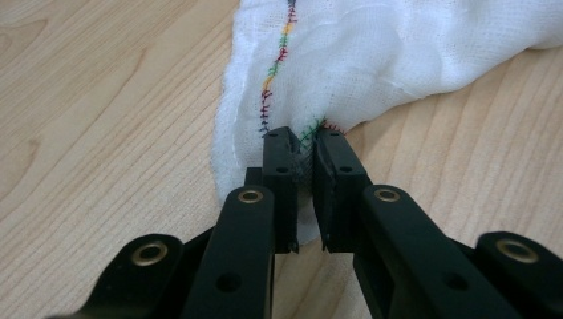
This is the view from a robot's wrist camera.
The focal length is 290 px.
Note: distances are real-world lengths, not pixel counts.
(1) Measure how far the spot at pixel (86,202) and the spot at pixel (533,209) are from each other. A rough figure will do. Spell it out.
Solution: seventeen centimetres
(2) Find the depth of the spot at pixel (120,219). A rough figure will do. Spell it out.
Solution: eleven centimetres
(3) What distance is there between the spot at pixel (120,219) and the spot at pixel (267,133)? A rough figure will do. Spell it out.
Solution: seven centimetres
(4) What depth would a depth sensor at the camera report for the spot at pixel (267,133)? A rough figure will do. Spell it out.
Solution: ten centimetres
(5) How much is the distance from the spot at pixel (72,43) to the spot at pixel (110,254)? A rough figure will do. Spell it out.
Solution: twelve centimetres
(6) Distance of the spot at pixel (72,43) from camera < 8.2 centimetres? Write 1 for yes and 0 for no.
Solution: 0
